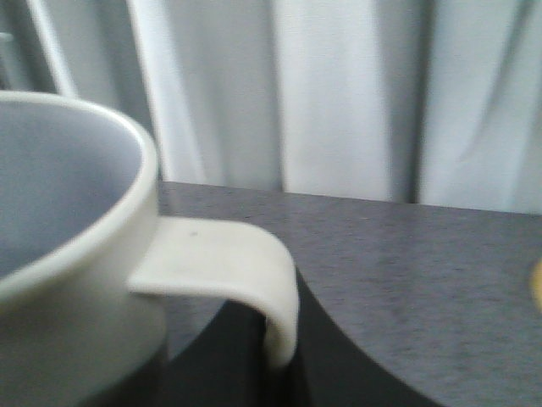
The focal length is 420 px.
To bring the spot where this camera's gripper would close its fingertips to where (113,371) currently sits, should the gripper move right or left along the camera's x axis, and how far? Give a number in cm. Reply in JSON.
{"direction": "left", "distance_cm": 3.1}

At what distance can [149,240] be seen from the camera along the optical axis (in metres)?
0.072

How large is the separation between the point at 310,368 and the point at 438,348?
0.217 meters

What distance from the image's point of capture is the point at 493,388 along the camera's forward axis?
0.741 ft

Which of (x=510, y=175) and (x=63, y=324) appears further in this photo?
(x=510, y=175)

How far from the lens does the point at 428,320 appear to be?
270 millimetres

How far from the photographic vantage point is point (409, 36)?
364mm

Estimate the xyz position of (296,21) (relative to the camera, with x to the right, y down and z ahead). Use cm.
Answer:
(2.5, -14.9, 36.3)

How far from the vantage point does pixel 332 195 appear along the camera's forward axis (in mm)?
432

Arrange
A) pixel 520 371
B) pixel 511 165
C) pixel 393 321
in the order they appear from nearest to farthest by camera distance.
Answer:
pixel 520 371, pixel 393 321, pixel 511 165

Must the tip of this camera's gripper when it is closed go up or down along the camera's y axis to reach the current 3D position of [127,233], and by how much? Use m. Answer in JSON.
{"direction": "up", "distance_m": 0.026}

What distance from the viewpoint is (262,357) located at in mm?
82

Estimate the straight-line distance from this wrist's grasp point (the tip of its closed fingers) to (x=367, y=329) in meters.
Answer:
0.169

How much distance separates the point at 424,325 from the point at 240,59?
0.930 ft

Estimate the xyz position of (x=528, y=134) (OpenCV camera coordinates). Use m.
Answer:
(0.217, -0.049, 0.351)

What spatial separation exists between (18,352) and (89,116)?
2.26 inches

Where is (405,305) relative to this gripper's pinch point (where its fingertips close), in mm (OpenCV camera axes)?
(90, 44, 167)

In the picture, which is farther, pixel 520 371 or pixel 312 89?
pixel 312 89

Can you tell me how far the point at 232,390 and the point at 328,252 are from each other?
28.2 cm

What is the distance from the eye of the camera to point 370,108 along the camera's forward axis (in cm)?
37.2

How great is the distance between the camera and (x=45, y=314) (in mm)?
57

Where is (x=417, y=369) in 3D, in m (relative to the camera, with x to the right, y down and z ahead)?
(0.085, 0.099, 0.238)

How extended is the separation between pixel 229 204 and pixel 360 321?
0.185 m

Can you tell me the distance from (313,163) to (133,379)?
353mm

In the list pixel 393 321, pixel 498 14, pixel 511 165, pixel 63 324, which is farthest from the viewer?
pixel 511 165

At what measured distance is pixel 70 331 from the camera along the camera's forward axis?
0.204 feet

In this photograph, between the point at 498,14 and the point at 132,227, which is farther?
the point at 498,14
